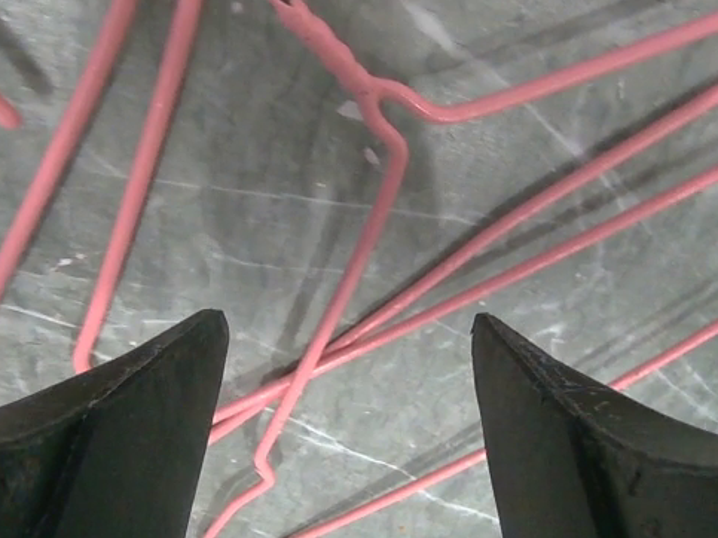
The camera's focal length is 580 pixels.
* **camera-nearest of pixel [639, 164] and pixel [613, 284]:** pixel [639, 164]
* **more remote of pixel [354, 305] and pixel [34, 223]:** pixel [354, 305]
* **pixel [648, 179] depth:** 156 mm
* **depth at pixel [400, 272]:** 168 mm
* **lens-to-pixel [9, 344] distance:** 167 mm
* **pixel [648, 179]–pixel [34, 223] distance:** 159 mm
